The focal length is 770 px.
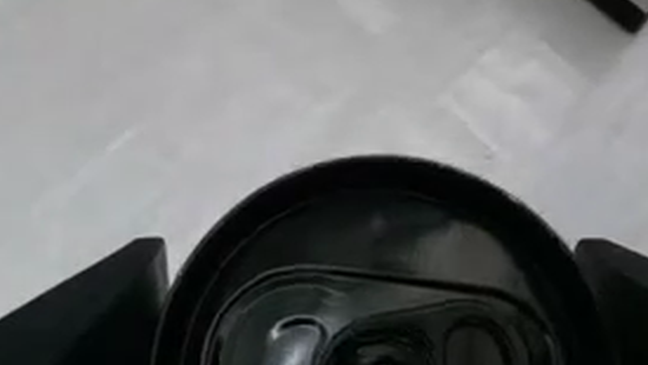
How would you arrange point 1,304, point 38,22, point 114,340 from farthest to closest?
point 38,22
point 1,304
point 114,340

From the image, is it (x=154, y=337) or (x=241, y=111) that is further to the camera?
(x=241, y=111)

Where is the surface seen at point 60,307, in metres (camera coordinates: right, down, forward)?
(-0.029, 0.013, 0.082)

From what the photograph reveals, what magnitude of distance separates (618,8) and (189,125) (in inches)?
6.45

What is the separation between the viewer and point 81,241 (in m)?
0.257

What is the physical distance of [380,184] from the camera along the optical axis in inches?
3.73

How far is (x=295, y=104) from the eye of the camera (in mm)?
273

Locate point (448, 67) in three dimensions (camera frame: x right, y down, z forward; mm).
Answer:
(45, -42, 278)

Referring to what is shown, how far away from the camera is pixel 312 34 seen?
0.923 ft

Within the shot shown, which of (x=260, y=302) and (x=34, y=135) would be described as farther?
(x=34, y=135)

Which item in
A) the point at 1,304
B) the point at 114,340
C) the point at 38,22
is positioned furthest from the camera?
the point at 38,22

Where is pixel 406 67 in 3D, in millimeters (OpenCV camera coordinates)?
(30, -42, 278)

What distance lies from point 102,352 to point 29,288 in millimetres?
191

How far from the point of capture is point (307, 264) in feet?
0.303

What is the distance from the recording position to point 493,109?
0.274m

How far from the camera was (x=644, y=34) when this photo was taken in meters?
0.284

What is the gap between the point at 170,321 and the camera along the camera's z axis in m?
0.091

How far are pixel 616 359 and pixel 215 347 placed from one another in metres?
0.047

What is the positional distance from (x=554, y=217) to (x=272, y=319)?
19.2 centimetres

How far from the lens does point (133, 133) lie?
0.269m

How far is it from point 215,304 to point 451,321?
0.028 metres

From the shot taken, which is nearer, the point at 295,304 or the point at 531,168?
the point at 295,304

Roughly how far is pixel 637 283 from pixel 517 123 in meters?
0.187
